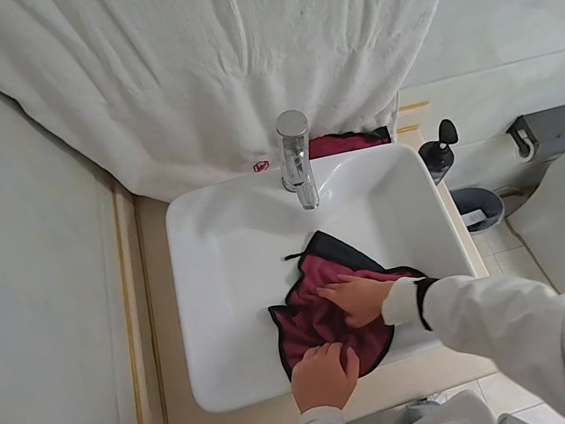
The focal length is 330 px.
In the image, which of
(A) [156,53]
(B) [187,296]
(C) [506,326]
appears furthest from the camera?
(B) [187,296]

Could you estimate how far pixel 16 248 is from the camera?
41.2cm

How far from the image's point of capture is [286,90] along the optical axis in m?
0.577

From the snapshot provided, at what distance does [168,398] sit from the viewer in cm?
60.2

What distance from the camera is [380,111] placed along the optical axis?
711mm

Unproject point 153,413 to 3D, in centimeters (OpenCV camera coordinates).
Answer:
(-21.7, 34.3, 55.6)

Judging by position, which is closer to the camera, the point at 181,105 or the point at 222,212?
the point at 181,105

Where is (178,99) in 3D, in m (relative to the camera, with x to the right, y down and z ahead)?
(-0.160, -0.172, 0.555)

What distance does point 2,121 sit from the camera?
459mm

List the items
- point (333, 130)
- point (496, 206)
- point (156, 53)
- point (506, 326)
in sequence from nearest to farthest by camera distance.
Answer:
point (506, 326) → point (156, 53) → point (333, 130) → point (496, 206)

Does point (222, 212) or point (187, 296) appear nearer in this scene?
point (187, 296)

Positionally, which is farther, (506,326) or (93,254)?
(93,254)

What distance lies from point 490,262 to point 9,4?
1.607 m

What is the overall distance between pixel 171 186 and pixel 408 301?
51.8cm

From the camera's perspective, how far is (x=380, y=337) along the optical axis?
0.518 metres

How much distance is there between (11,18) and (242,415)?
68.8 cm

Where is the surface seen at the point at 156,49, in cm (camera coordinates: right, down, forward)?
(-15.8, -20.5, 46.3)

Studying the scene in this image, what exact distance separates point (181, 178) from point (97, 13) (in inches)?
13.51

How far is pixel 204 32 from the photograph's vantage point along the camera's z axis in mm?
455

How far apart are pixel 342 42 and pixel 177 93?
26.1 cm

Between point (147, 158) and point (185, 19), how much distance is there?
0.941 ft

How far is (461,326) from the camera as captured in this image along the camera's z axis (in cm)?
36.2

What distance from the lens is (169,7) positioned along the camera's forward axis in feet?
1.371
